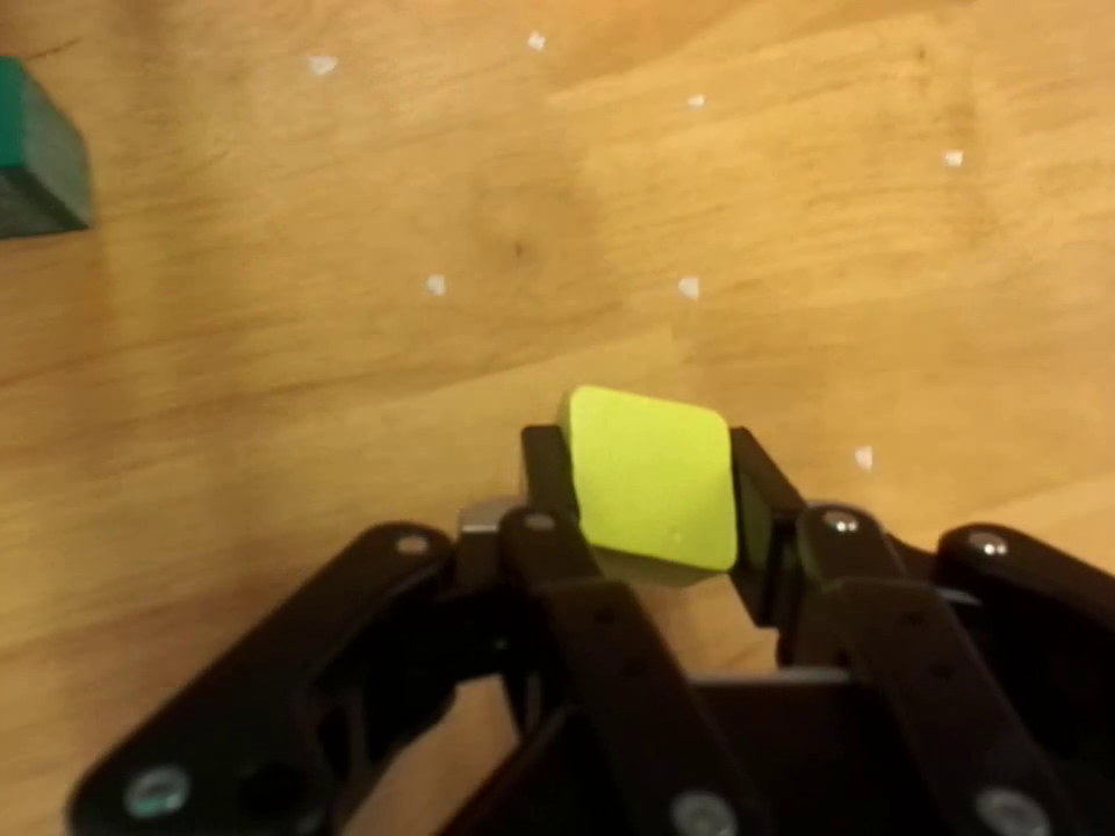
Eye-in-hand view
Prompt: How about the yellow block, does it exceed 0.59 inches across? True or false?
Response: True

